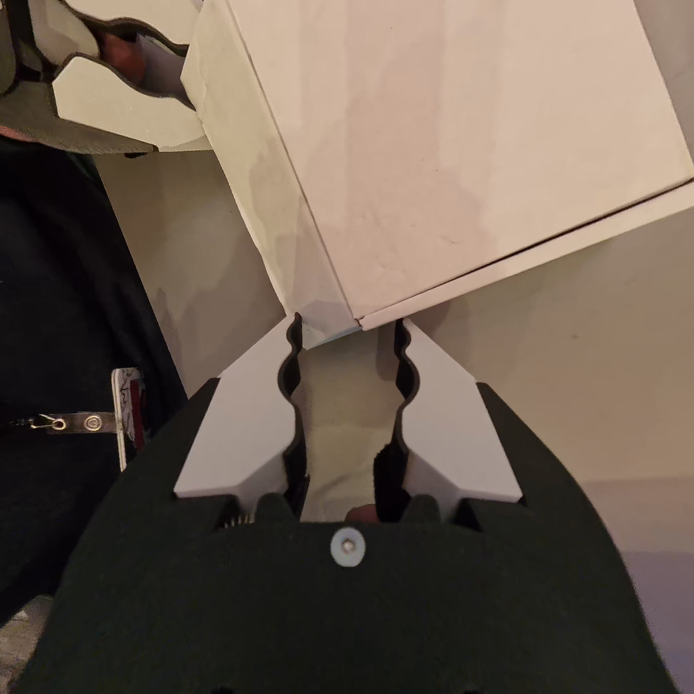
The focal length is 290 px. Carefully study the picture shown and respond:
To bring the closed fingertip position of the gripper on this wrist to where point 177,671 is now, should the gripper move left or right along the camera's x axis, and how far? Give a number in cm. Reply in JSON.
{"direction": "left", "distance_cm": 2.3}

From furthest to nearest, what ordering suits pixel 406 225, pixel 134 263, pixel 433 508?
pixel 134 263, pixel 406 225, pixel 433 508

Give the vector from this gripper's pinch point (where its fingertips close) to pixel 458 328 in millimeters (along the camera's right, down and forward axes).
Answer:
(58, 5, 2)

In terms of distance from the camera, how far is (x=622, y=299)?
0.127 m

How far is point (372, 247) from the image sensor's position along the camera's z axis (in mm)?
112

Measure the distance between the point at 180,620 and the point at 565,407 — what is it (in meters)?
0.164

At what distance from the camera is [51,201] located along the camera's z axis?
0.247 metres

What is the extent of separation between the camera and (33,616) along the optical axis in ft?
0.731

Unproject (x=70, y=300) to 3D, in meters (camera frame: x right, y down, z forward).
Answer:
(-0.219, -0.037, 0.231)

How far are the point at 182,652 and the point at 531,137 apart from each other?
13.5 centimetres

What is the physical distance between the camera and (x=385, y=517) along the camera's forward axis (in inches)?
7.22

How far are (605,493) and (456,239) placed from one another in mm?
144

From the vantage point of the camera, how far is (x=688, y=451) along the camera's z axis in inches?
4.95

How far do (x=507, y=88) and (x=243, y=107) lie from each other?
0.106 m

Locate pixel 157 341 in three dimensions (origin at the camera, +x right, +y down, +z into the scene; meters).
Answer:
(-0.160, -0.005, 0.245)

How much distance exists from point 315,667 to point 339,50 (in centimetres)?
15.8

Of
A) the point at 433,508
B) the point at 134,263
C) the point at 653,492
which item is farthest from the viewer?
the point at 134,263

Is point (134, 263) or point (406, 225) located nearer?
point (406, 225)

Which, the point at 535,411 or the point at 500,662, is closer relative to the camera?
the point at 500,662

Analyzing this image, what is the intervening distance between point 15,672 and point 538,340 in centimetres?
311.3

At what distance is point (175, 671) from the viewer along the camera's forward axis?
38mm

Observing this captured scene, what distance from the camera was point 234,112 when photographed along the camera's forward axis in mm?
133

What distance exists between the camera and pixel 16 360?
196mm

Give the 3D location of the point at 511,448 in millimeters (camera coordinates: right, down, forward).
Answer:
(40, 25, 71)

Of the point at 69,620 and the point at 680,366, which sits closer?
the point at 69,620

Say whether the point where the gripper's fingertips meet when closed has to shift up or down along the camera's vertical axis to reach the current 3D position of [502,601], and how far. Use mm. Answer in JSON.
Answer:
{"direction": "down", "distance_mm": 53}

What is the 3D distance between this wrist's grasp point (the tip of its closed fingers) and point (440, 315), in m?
0.050
